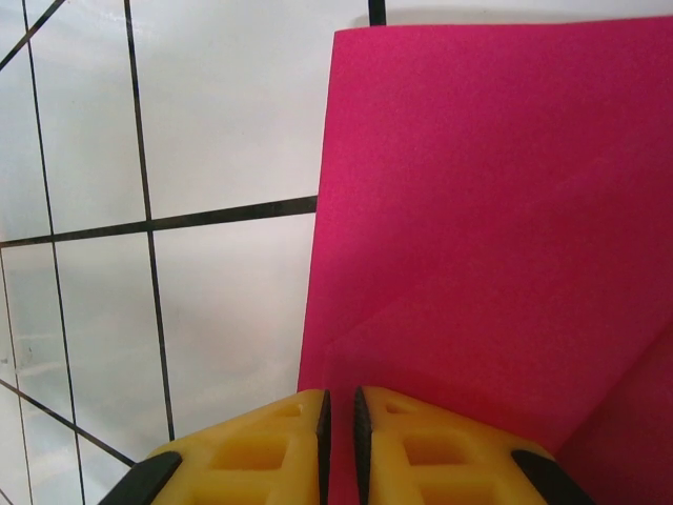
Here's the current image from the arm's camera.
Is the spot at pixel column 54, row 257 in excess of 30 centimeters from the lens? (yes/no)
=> No.
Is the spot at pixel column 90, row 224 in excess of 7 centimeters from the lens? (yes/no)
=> Yes.
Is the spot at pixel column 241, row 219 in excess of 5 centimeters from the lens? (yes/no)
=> Yes.
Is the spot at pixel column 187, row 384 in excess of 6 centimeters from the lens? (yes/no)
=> Yes.
